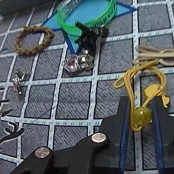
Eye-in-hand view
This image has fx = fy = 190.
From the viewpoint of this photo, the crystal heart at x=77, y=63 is 7.1 in away.
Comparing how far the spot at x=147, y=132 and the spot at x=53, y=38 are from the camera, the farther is the spot at x=53, y=38.
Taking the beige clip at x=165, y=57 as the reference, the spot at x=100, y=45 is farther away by 1.3 in.
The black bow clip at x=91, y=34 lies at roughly 6.7 in from the camera.
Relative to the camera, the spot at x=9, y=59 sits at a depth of 9.2 in.
